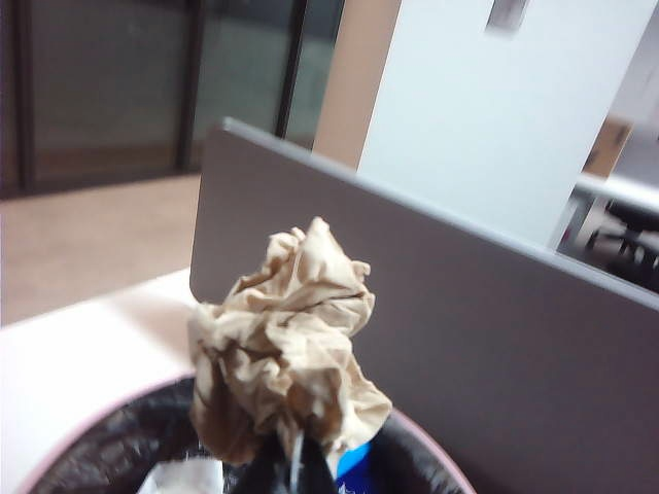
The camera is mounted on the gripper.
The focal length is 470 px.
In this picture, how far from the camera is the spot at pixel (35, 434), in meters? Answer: 0.540
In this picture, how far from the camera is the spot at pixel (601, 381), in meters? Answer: 0.451
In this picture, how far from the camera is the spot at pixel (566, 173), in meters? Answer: 1.978
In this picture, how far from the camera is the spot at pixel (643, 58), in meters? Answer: 3.007
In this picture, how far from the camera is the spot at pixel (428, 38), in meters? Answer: 1.664
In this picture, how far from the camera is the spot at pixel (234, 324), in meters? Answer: 0.111
